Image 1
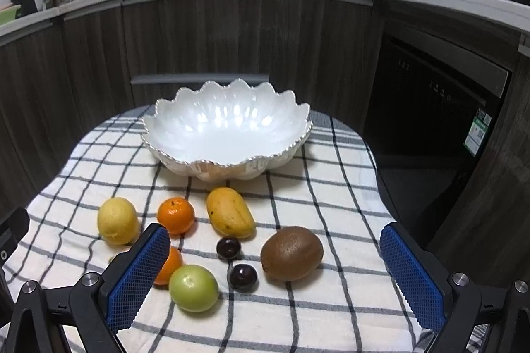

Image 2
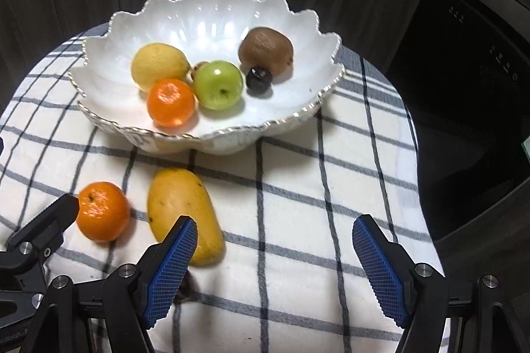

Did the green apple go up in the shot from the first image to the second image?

yes

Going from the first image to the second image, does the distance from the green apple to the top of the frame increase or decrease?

decrease

